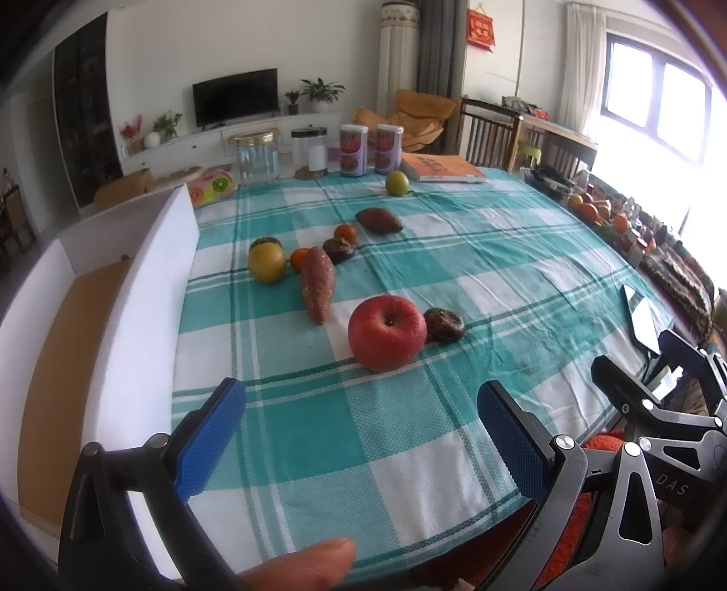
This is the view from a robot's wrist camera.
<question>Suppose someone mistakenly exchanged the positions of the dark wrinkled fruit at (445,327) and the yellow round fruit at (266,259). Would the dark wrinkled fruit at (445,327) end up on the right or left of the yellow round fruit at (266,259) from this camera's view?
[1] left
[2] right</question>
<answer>1</answer>
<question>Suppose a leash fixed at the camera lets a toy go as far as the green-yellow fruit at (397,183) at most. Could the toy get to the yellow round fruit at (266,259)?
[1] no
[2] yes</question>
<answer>2</answer>
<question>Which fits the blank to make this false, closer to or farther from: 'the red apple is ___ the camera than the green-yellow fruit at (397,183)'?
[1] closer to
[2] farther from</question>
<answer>2</answer>
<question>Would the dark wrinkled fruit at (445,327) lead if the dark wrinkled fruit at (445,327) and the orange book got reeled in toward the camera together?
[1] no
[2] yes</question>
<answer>2</answer>
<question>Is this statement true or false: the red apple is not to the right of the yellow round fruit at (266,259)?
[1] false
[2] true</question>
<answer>1</answer>
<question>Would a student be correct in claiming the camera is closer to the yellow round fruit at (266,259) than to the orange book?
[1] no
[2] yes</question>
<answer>2</answer>
